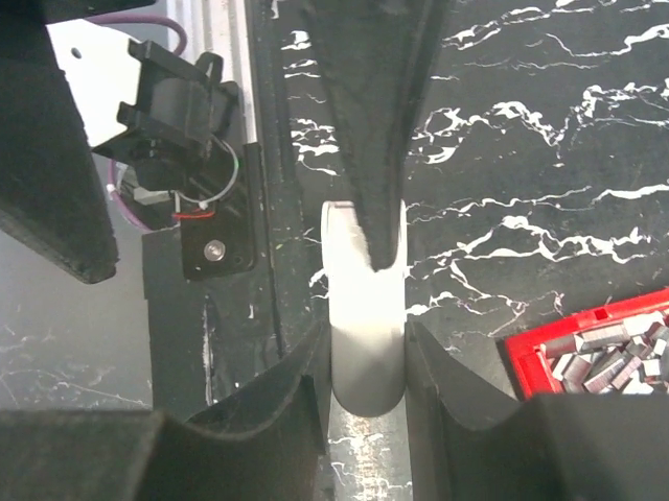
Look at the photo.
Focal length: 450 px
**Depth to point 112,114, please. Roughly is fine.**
30 centimeters.

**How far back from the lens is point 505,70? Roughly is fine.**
41 centimeters.

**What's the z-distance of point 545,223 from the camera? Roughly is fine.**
37 centimeters.

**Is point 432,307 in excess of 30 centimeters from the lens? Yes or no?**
Yes.

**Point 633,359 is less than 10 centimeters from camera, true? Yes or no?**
No.

